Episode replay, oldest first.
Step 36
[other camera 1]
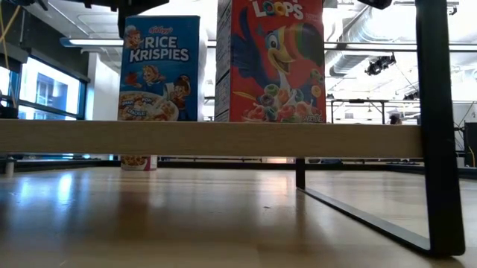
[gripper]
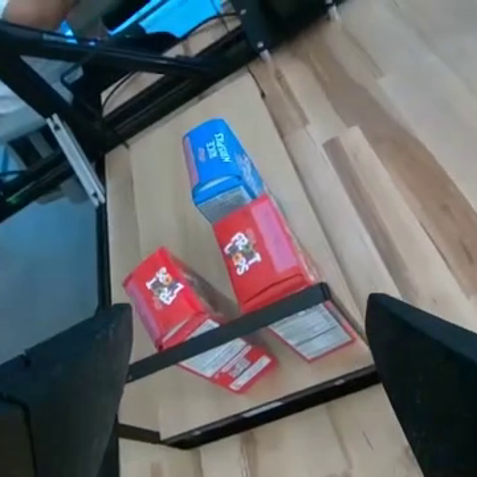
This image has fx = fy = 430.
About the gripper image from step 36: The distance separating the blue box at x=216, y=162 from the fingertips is 217 mm.
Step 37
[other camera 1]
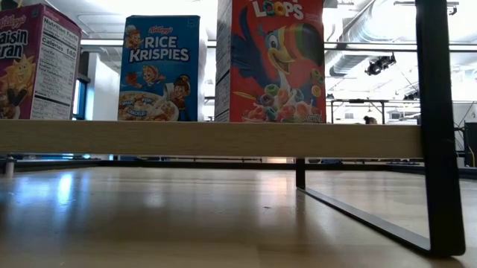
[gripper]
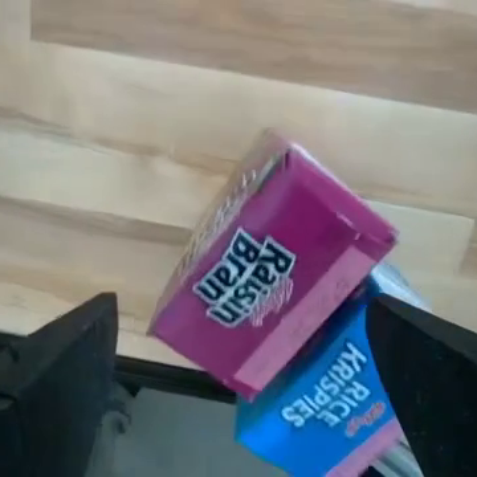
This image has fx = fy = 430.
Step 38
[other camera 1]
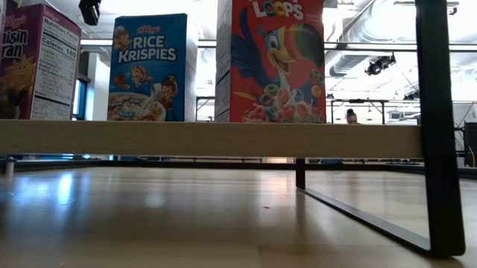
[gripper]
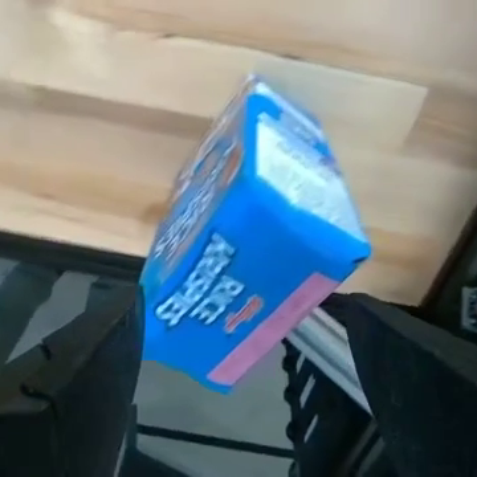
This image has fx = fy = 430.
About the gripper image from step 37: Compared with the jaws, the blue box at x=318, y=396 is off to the right.
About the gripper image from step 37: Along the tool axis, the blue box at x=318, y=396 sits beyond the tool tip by 13 mm.
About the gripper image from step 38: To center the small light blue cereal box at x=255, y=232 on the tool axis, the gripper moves 2 mm right and 19 mm up.
